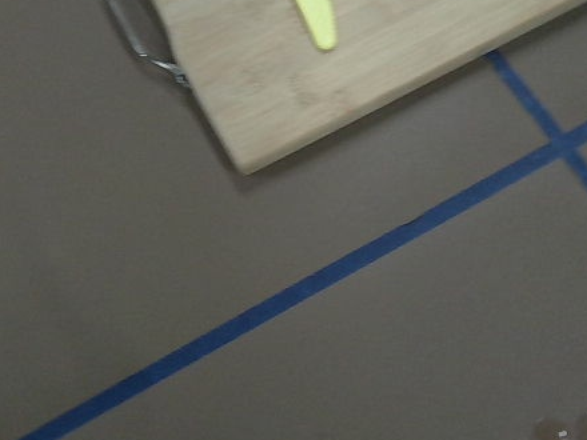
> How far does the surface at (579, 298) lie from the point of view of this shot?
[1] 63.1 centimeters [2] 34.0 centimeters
2
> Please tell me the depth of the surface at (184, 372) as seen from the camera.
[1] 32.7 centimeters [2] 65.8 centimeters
1
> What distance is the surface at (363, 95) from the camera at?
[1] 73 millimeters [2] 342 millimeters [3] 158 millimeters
2
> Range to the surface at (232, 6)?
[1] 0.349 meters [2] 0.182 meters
1
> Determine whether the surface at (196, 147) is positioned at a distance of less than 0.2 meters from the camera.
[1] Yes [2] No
2
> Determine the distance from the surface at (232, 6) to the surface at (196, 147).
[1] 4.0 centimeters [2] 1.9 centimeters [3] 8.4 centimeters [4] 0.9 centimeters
3
